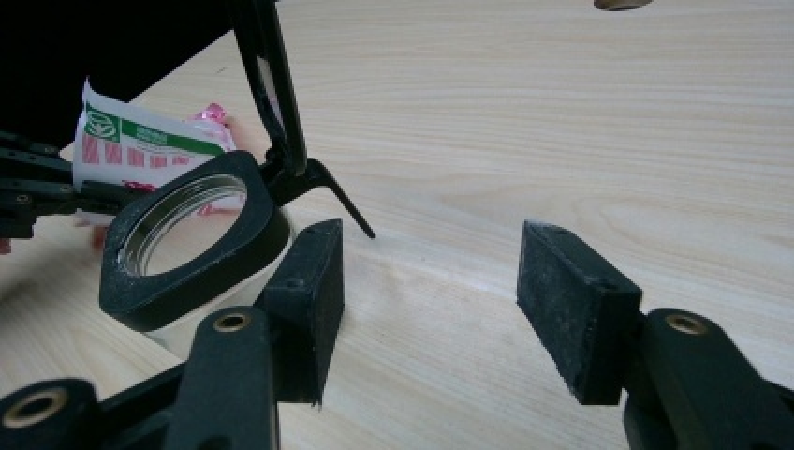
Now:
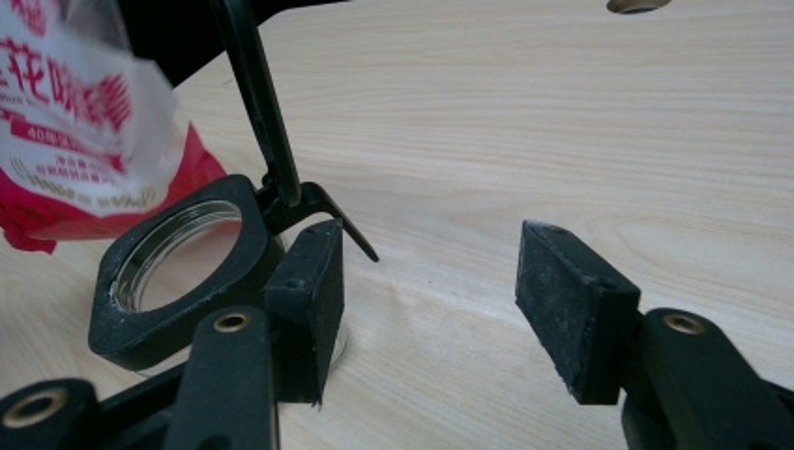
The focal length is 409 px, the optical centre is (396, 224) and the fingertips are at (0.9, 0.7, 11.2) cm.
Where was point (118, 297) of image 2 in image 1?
[126, 263]
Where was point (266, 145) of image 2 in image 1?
[272, 121]
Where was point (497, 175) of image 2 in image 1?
[487, 160]
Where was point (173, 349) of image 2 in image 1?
[182, 311]
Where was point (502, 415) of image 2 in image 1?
[492, 378]
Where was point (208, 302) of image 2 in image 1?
[217, 265]
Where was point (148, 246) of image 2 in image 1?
[154, 217]
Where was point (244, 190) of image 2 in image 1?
[248, 165]
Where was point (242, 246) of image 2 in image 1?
[248, 215]
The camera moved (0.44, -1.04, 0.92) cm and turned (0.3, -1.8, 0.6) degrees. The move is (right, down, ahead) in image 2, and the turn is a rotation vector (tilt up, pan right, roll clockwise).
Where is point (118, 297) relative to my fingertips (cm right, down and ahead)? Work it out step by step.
Same point in image 1: (126, 263)
Lens distortion: small
Corrected for the turn = (126, 263) rotated by (-0.3, 1.8, -0.6) degrees = (144, 267)
Disparity in y = 267 − 297 = -30 px
Pixels from centre = 267 − 224 = 43 px
Depth = (focal length × move down − pixels from centre × move ahead) / disparity = (409 × (-1.04) − 43 × 0.92) / (-30) = (-425.36 − 39.56) / (-30) = -464.92 / (-30) = 15.5 cm
Right of the camera = (x − centre x) × depth / focal length = (118 − 396) × 15.5 / 409 = -10.5 cm
Down from the camera = (y − centre y) × depth / focal length = (297 − 224) × 15.5 / 409 = 2.8 cm
From the fingertips = (right, down, depth) − fingertips = (-10.5, 2.8, 15.5) − (0.9, 0.7, 11.2) = (-11.4, 2.1, 4.3) cm
Between the fingers? no
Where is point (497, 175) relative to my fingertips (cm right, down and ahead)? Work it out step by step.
Same point in image 1: (487, 160)
Lens distortion: small
Corrected for the turn = (487, 160) rotated by (-0.3, 1.8, -0.6) degrees = (500, 161)
Disparity in y = 161 − 175 = -14 px
Pixels from centre = 161 − 224 = -63 px
Depth = (focal length × move down − pixels from centre × move ahead) / disparity = (409 × (-1.04) − (-63) × 0.92) / (-14) = (-425.36 − (-57.96)) / (-14) = -367.4 / (-14) = 26.2 cm
Right of the camera = (x − centre x) × depth / focal length = (497 − 396) × 26.2 / 409 = 6.5 cm
Down from the camera = (y − centre y) × depth / focal length = (175 − 224) × 26.2 / 409 = -3.1 cm
From the fingertips = (right, down, depth) − fingertips = (6.5, -3.1, 26.2) − (0.9, 0.7, 11.2) = (5.6, -3.8, 15.0) cm
Between the fingers? no
